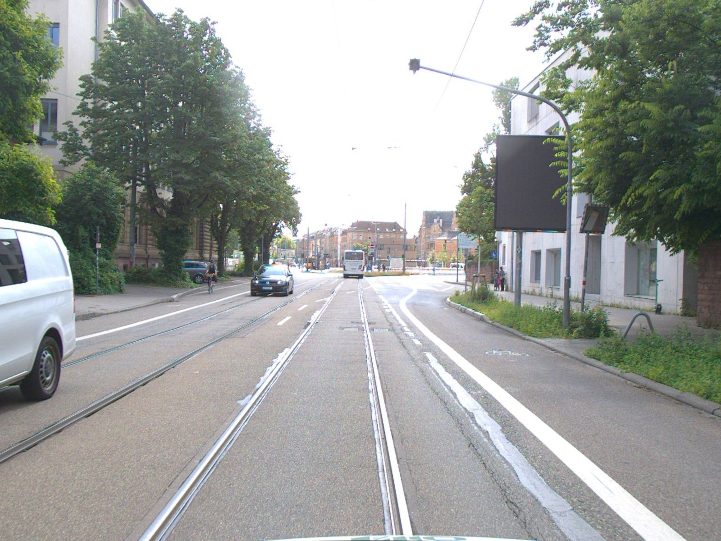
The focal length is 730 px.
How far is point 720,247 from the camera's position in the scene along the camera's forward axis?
18.5m

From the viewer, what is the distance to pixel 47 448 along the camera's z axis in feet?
19.7

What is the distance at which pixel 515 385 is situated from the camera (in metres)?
9.88

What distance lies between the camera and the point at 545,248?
140ft

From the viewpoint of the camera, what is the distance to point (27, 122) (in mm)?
20018

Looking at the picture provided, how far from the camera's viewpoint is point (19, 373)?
7.32 metres

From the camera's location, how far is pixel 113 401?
8.04m

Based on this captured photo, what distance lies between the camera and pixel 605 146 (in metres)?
17.0

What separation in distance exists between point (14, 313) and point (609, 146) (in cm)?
1421

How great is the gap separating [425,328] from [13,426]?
13.3m

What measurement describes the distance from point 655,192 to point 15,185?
51.6 feet

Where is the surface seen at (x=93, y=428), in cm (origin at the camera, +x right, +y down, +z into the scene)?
(-246, 139, 675)

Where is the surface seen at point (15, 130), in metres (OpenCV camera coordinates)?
(-9.30, -3.59, 19.70)

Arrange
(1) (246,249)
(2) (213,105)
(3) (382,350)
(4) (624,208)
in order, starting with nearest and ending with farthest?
1. (3) (382,350)
2. (4) (624,208)
3. (2) (213,105)
4. (1) (246,249)

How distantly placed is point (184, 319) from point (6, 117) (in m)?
7.02

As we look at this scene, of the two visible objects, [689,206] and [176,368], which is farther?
[689,206]

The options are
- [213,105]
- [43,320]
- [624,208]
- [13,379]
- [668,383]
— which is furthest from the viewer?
[213,105]

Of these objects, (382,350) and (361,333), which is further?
(361,333)

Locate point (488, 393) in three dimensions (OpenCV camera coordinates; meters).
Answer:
(1.60, 1.46, 9.04)

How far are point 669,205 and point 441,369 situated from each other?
28.9 feet

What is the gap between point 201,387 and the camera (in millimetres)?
8992

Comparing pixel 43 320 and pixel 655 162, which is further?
pixel 655 162

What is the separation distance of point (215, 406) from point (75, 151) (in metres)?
37.7
